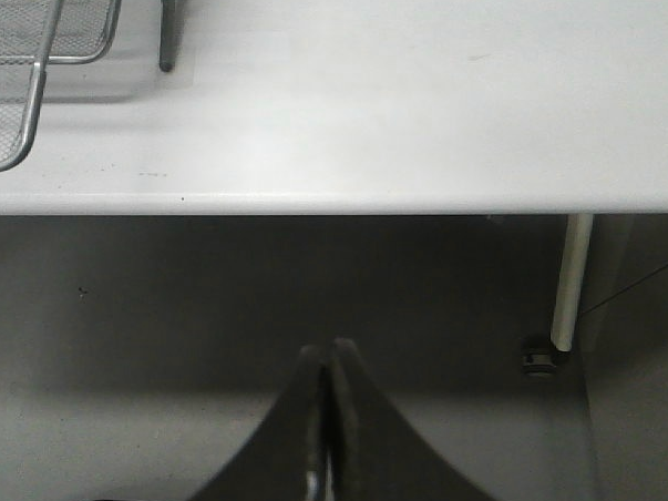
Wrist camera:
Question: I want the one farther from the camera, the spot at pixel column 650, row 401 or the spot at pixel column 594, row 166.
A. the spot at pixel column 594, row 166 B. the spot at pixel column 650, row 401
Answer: B.

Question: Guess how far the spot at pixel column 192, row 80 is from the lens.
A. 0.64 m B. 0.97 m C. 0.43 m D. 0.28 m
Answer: C.

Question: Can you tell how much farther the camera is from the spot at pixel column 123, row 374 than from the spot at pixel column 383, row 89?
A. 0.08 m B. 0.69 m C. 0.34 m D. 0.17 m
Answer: B.

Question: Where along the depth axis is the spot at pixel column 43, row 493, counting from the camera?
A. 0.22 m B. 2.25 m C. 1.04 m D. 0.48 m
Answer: C.

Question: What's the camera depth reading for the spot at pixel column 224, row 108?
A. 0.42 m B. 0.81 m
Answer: A.

